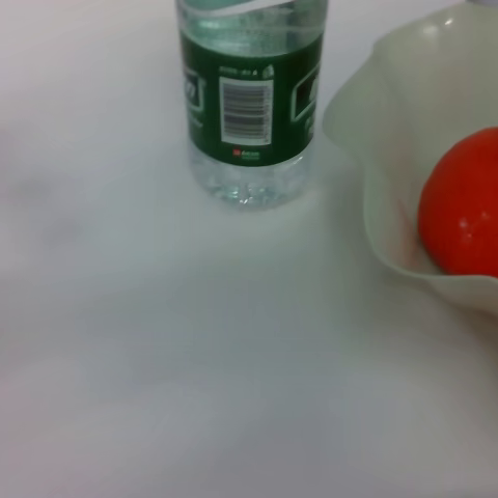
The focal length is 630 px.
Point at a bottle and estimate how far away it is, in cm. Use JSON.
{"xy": [251, 52], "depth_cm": 23.8}
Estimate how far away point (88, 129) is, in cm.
33.6
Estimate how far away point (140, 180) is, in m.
0.311
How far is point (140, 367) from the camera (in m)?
0.241
